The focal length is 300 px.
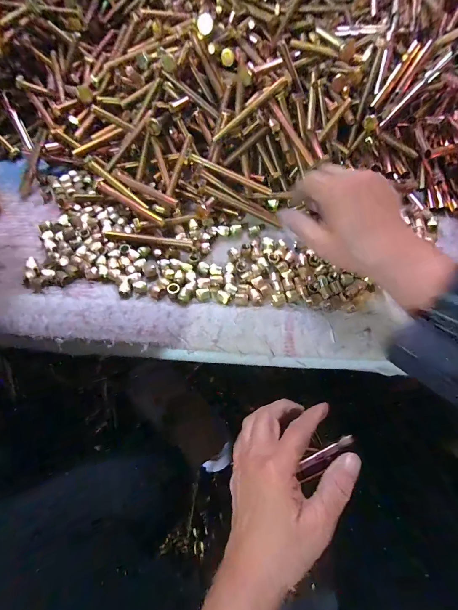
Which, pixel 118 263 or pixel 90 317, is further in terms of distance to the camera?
pixel 118 263

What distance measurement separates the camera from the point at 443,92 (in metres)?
0.36

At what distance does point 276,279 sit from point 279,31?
35.9cm

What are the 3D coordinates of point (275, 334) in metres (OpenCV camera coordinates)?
(0.045, 0.029, 0.289)

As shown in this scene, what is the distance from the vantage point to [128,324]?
0.948ft

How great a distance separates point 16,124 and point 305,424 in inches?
20.08

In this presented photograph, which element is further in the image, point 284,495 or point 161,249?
point 161,249

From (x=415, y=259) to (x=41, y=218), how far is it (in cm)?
39.2

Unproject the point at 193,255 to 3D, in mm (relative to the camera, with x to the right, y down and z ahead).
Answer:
(-38, -53, 321)

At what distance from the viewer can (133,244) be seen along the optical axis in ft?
1.08

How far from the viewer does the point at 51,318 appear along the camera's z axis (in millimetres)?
291

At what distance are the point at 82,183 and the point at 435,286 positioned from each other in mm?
401

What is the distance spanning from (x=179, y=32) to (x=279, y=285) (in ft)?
1.13

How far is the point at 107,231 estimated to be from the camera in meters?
0.34

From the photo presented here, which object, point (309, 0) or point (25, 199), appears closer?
point (25, 199)

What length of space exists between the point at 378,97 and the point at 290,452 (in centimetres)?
39.1

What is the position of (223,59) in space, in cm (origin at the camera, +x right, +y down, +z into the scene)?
(-0.6, -30.1, 36.2)

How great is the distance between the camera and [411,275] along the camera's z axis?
215mm

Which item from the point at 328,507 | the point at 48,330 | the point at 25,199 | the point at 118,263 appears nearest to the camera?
the point at 328,507

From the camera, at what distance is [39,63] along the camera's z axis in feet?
1.34

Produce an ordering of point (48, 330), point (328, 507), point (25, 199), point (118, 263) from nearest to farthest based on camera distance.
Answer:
point (328, 507), point (48, 330), point (118, 263), point (25, 199)

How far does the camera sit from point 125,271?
31.4 centimetres

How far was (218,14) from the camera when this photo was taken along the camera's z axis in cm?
40.3
